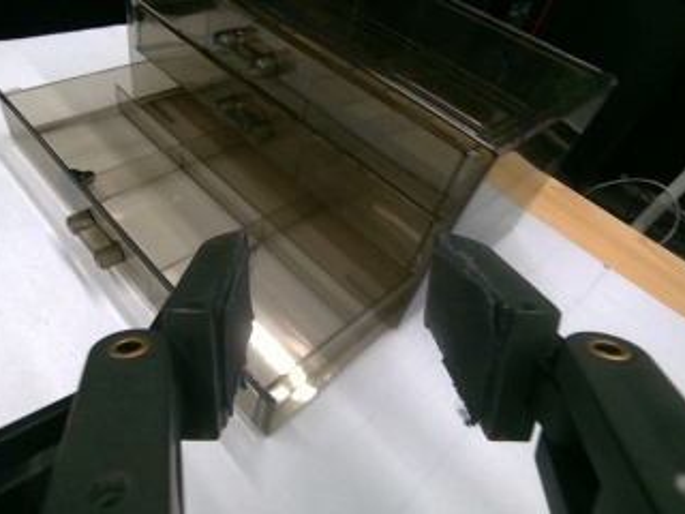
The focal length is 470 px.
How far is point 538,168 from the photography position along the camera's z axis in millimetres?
225

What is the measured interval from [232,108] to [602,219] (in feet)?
0.952

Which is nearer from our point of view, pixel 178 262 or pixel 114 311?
pixel 114 311

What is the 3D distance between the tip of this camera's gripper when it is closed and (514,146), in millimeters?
92

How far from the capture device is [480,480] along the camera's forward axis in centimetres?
18.6

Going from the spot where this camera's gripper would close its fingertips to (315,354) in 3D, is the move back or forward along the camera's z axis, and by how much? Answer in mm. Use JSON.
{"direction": "forward", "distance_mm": 60}

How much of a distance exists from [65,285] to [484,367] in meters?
0.188

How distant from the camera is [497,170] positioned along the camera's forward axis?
168 millimetres

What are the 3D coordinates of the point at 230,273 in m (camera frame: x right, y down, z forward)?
(-0.021, 0.003, 0.085)

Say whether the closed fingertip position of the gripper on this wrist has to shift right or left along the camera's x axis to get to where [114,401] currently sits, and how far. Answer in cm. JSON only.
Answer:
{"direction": "left", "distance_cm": 2.9}

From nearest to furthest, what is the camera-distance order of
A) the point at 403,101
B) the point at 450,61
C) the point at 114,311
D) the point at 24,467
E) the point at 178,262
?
the point at 24,467 → the point at 403,101 → the point at 114,311 → the point at 178,262 → the point at 450,61

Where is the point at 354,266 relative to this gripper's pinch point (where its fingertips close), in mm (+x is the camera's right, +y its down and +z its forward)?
(6, -4, 128)

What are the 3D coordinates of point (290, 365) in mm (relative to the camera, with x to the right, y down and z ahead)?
(-23, 47, 200)

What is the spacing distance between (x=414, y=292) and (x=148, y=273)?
0.367 feet

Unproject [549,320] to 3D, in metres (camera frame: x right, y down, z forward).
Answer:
(0.033, 0.010, 0.077)

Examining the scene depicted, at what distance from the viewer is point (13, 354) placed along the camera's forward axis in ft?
0.563

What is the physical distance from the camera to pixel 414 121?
0.169m

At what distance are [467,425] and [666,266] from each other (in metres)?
0.237

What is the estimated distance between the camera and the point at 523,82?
24.9 cm

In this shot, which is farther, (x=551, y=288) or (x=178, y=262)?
(x=551, y=288)

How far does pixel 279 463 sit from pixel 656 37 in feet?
5.041

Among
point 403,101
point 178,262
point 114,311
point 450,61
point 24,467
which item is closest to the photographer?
point 24,467

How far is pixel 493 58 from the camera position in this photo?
25.6cm

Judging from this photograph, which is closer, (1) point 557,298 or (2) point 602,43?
(1) point 557,298

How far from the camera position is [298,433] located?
180mm

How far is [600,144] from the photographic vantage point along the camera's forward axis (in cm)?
145.7
